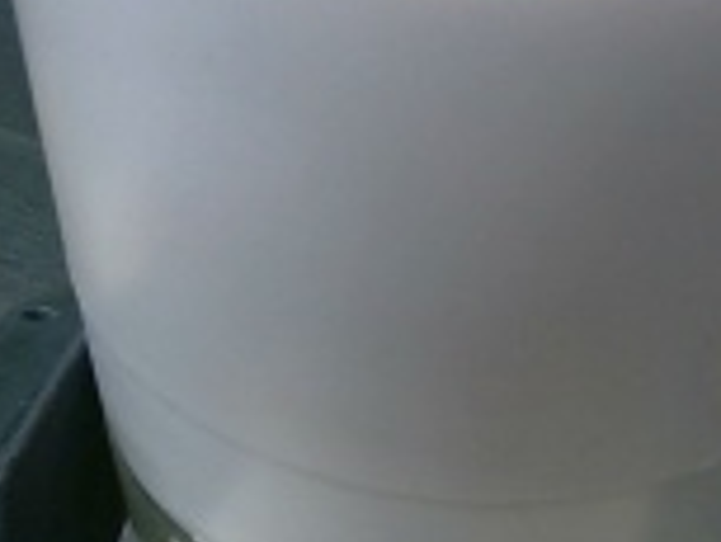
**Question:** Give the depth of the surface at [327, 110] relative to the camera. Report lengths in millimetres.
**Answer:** 48

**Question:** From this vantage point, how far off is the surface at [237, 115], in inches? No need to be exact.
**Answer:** 2

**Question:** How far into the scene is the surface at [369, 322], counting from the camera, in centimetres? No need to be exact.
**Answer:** 6

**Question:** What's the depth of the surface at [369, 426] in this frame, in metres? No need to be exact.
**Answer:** 0.06

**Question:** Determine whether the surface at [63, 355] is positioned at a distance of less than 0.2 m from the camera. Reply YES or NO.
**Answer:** YES

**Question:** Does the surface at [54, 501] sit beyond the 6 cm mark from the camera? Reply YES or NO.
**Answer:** YES

